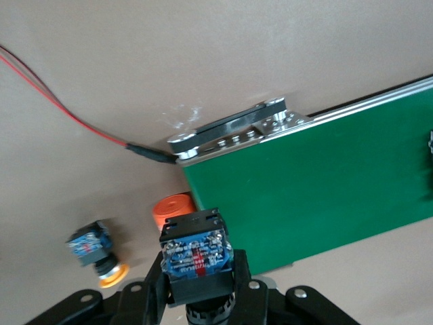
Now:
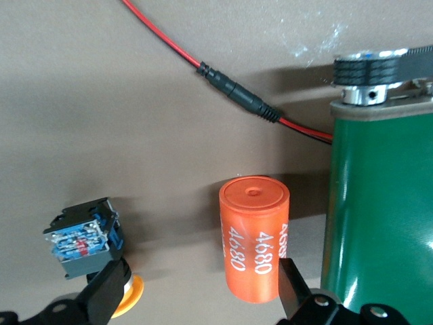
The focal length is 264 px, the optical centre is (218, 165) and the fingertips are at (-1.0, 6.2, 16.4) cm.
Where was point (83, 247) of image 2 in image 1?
[86, 248]
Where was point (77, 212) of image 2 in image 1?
[82, 230]
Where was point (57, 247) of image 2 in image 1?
[73, 249]
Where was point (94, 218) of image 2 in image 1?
[90, 231]
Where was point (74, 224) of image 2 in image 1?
[80, 236]
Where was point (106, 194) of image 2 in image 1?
[98, 218]
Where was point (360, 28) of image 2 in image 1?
[209, 106]
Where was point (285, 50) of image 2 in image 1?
[170, 126]
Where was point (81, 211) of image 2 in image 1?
[84, 229]
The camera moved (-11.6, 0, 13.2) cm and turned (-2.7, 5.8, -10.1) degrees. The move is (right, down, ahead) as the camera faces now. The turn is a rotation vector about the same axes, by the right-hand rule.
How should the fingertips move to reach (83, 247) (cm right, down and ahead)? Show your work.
Match in image 1: (86, 248)
Lens distortion: small
Corrected for the turn = (86, 248) rotated by (2.7, -5.8, 10.1) degrees = (40, 211)
Parallax in x = 40 − 83 = -43 px
Pixels from centre = 40 − 218 = -178 px
Depth = (focal length × move right − pixels from centre × move ahead) / parallax = (264 × (-11.6) − (-178) × 13.2) / (-43) = (-3062.4 − (-2349.6)) / (-43) = -712.8 / (-43) = 16.6 cm
Right of the camera ≈ -8.7 cm
Down from the camera ≈ 5.2 cm
From the fingertips = (right, down, depth) − fingertips = (-8.7, 5.2, 16.6) − (-1.0, 6.2, 16.4) = (-7.7, -1.0, 0.2) cm
Between the fingers? no
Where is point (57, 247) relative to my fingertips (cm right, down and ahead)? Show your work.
Match in image 1: (73, 249)
Lens distortion: small
Corrected for the turn = (73, 249) rotated by (2.7, -5.8, 10.1) degrees = (26, 210)
Parallax in y = 210 − 247 = -37 px
Pixels from centre = 210 − 165 = 45 px
Depth = (focal length × move down − pixels from centre × move ahead) / parallax = (264 × 0 − 45 × 13.2) / (-37) = (0 − 594) / (-37) = -594 / (-37) = 16.1 cm
Right of the camera ≈ -10.0 cm
Down from the camera ≈ 5.0 cm
From the fingertips = (right, down, depth) − fingertips = (-10.0, 5.0, 16.1) − (-1.0, 6.2, 16.4) = (-9.0, -1.2, -0.3) cm
Between the fingers? no
